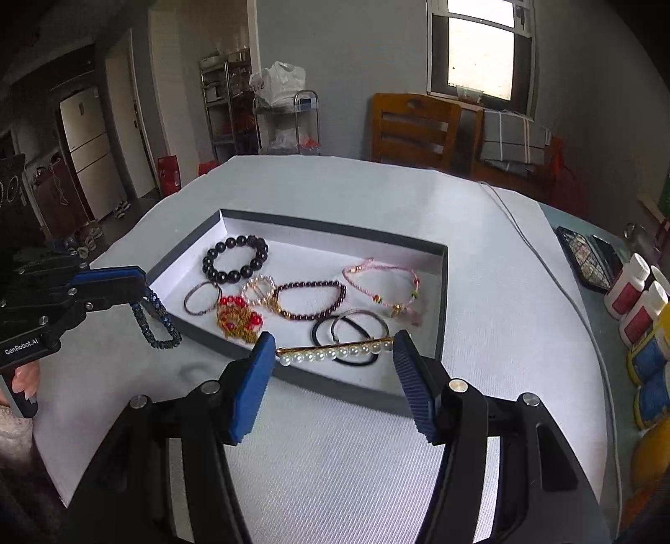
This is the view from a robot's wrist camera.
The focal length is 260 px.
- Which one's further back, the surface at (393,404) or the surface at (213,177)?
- the surface at (213,177)
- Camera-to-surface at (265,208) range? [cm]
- about 40.5 centimetres
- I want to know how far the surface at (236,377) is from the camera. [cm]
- about 8.3 centimetres
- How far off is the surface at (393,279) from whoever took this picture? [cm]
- about 27.0 centimetres
